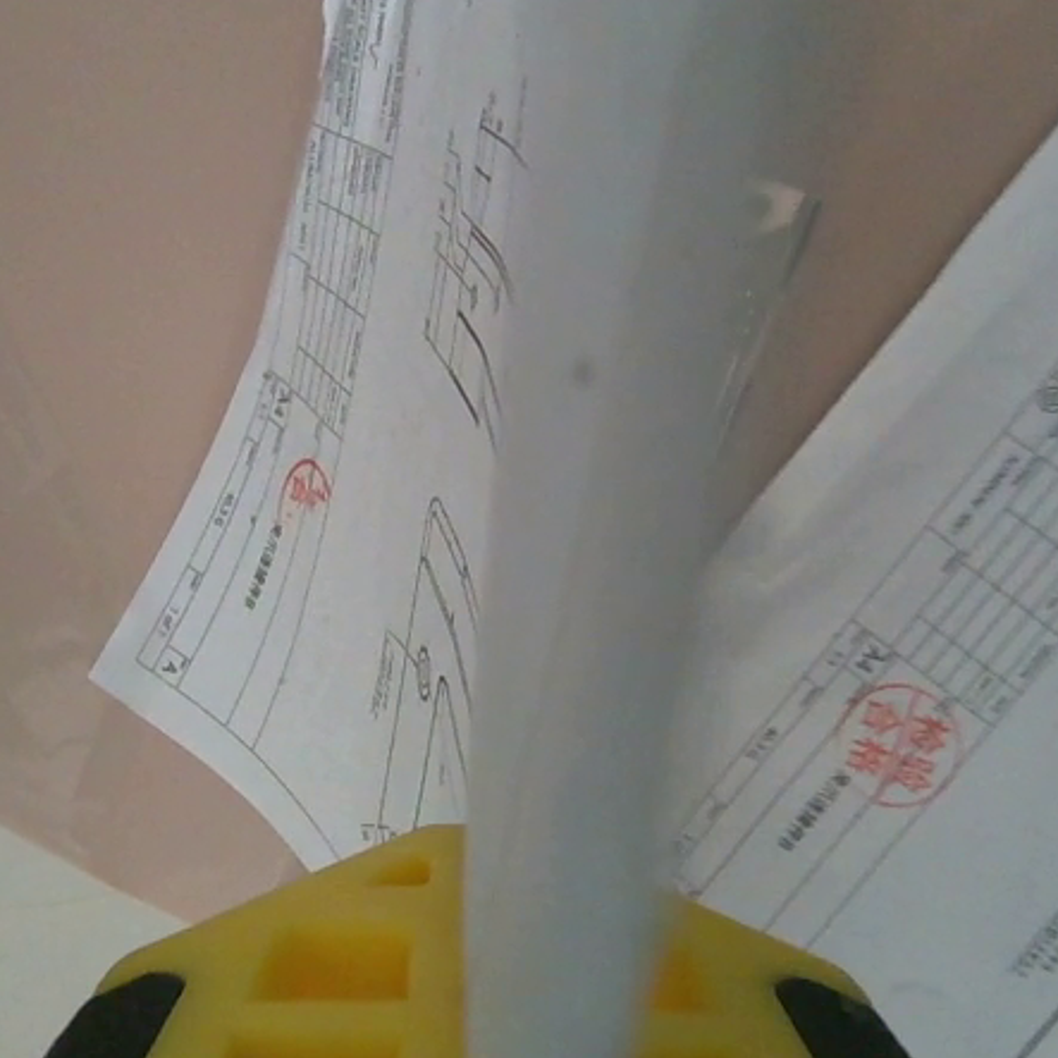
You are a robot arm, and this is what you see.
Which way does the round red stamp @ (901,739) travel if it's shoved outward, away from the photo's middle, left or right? Right
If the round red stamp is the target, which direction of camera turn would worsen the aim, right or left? Left
